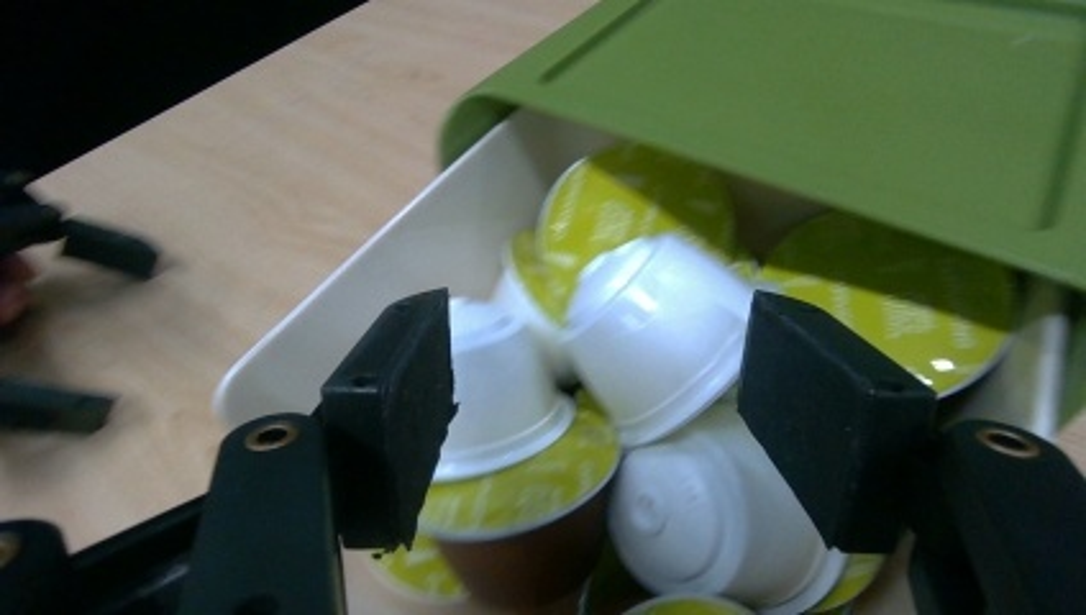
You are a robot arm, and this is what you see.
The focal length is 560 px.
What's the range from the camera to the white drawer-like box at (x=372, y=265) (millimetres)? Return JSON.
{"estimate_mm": 135}
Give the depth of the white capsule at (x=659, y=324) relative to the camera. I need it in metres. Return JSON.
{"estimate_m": 0.116}
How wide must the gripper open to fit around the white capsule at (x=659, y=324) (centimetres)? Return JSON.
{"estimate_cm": 4.2}
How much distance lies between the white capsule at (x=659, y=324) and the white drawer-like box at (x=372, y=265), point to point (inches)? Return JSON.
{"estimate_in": 2.7}
